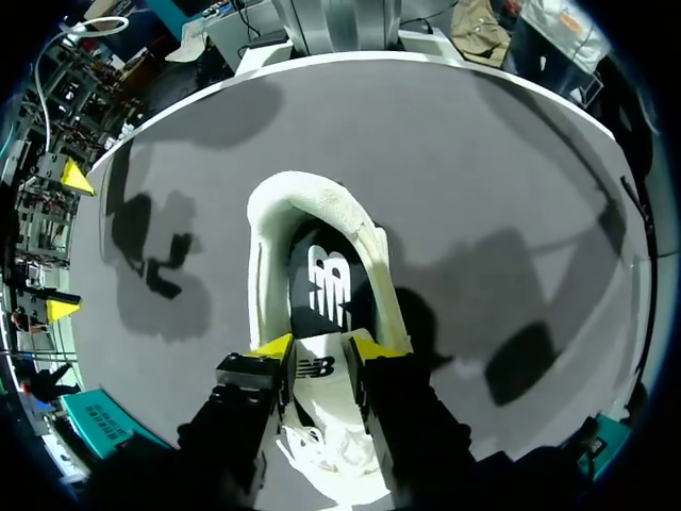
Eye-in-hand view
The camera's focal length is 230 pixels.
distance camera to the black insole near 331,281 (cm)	14.1
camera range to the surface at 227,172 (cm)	23.3
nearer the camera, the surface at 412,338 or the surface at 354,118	surface at 412,338
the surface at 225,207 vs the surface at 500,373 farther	surface at 225,207
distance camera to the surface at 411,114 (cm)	21.0
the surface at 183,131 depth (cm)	26.6
